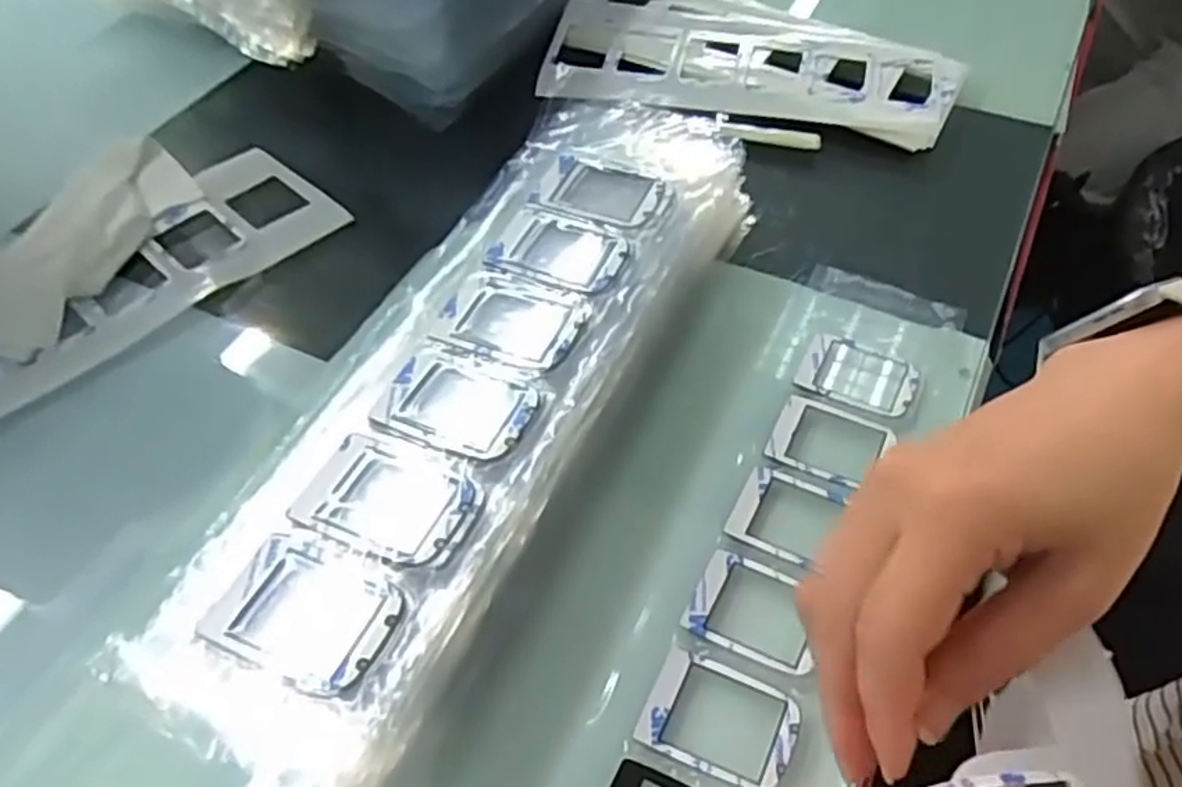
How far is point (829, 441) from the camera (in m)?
0.338
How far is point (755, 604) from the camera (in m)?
0.295
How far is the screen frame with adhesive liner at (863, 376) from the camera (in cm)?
36.2
